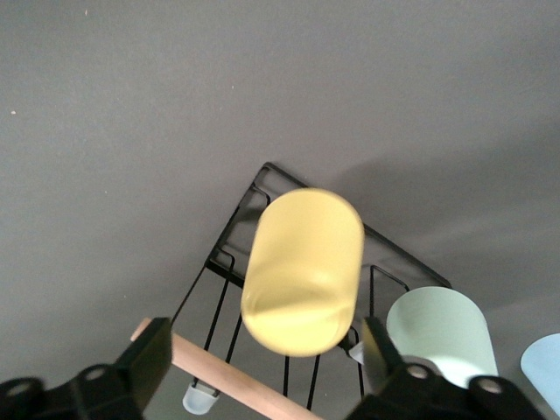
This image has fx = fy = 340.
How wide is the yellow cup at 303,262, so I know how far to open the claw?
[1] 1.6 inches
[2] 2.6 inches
2
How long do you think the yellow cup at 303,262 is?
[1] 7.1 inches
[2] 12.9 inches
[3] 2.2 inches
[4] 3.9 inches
4
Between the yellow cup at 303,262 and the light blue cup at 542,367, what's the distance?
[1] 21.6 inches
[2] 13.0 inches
2
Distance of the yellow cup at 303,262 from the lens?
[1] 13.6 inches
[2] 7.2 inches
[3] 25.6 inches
2
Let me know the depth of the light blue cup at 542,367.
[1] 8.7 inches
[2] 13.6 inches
2
